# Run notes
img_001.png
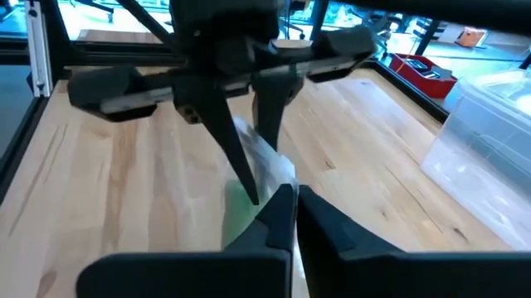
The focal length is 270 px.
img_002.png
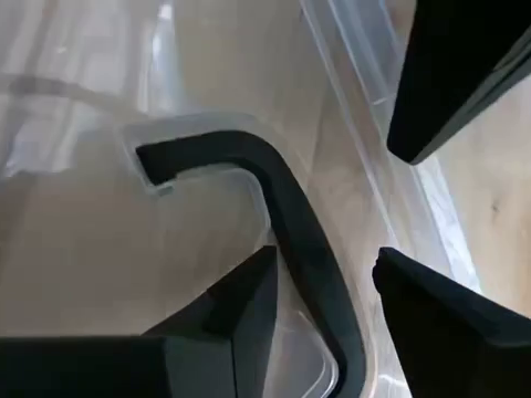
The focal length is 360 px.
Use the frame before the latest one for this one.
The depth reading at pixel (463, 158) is 383mm.
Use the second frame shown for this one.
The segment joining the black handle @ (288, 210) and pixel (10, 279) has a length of 75mm.
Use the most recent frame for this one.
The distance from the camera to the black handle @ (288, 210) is 118mm.
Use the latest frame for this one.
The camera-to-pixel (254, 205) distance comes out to 116mm.
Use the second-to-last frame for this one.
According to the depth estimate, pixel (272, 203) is 87mm from the camera.
